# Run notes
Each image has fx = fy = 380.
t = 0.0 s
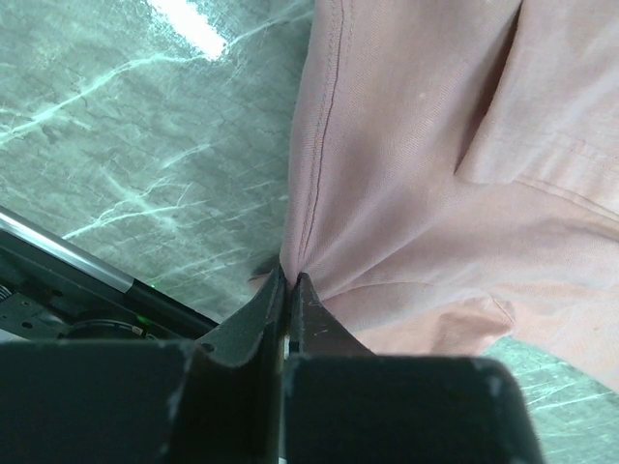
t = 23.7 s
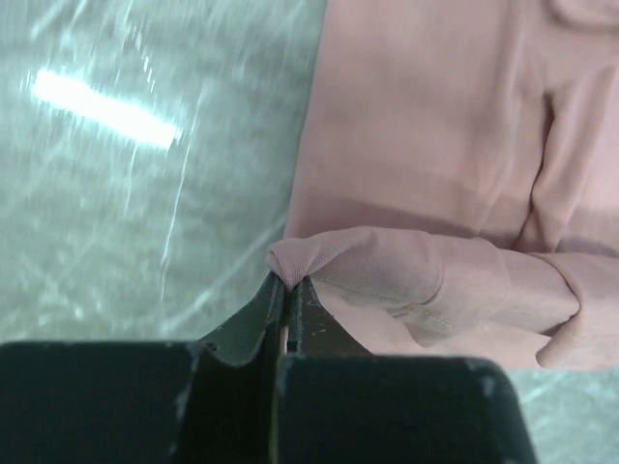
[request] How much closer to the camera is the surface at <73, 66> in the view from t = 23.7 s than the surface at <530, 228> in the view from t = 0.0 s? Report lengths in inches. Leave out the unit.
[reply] 2.6
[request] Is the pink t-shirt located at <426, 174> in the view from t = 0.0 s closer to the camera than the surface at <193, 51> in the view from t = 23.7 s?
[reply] Nope
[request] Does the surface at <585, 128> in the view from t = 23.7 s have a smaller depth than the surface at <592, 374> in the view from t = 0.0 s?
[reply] Yep
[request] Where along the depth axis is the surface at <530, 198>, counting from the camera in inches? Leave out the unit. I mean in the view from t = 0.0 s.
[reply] 8.3
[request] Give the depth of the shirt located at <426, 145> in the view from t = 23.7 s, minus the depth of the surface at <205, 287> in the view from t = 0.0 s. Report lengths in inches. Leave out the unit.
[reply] -2.0
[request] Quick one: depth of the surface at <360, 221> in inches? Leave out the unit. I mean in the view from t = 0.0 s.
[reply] 7.6
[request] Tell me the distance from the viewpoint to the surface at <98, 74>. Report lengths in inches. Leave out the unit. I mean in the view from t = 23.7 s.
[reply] 6.2
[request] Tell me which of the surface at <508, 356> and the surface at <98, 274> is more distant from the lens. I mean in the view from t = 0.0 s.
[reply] surface at <508, 356>
